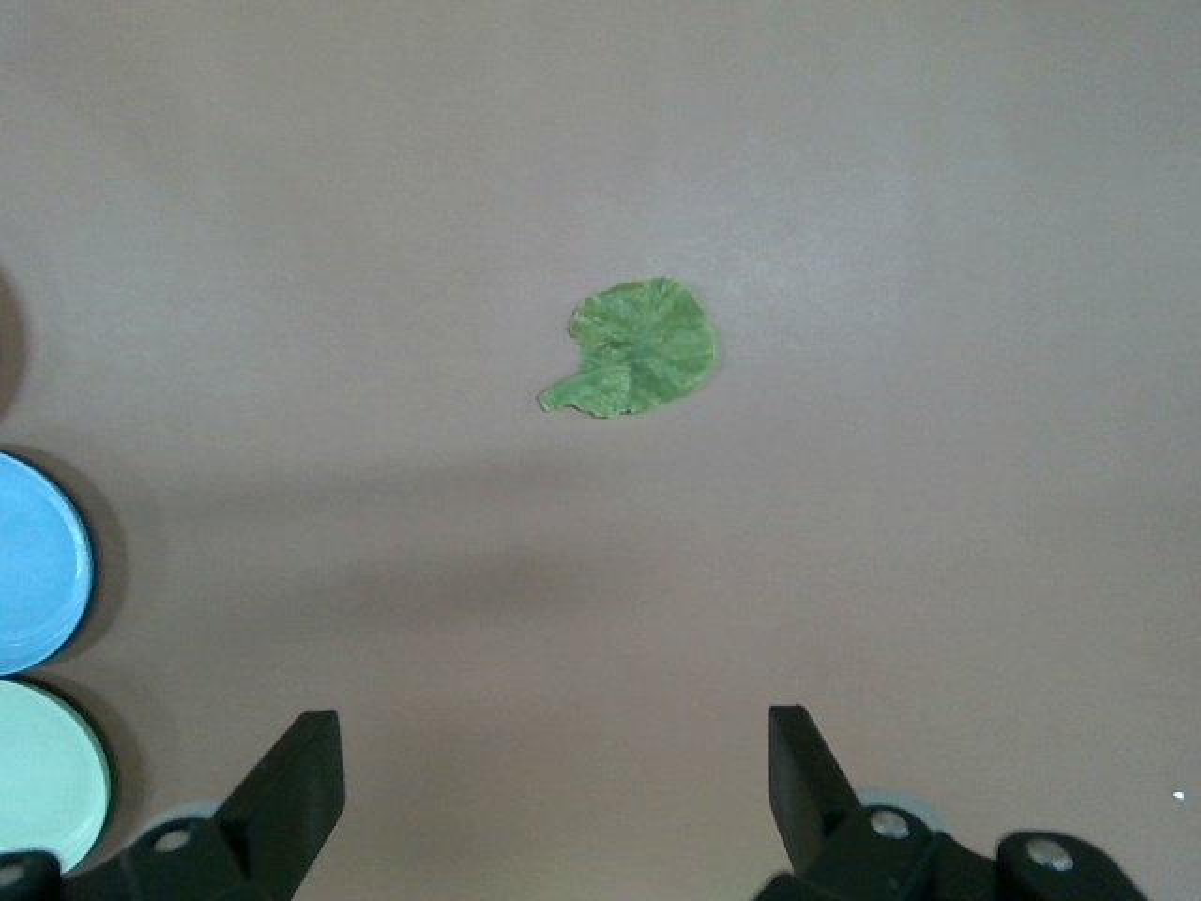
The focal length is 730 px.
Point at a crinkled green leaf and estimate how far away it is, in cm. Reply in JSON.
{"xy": [644, 336], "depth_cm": 58.5}
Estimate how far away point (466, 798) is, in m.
0.646
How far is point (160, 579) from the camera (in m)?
0.625
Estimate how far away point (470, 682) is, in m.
0.631
